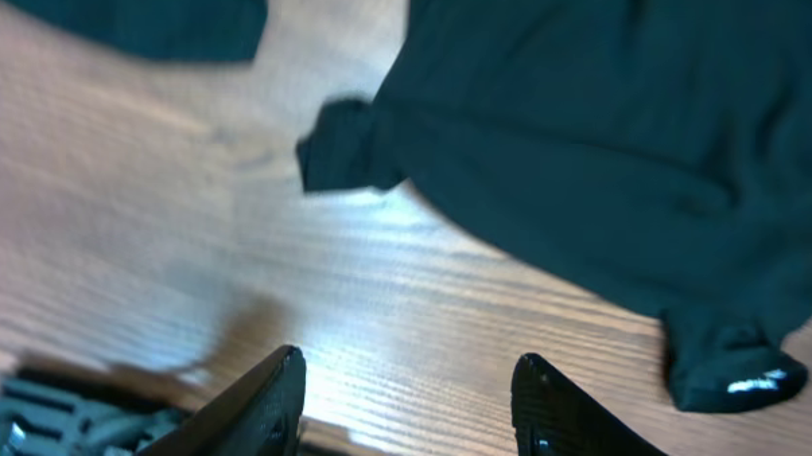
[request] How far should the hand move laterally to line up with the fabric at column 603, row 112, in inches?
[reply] Right 6.5 inches.
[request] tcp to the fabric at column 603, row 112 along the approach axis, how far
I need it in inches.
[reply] 12.2 inches.
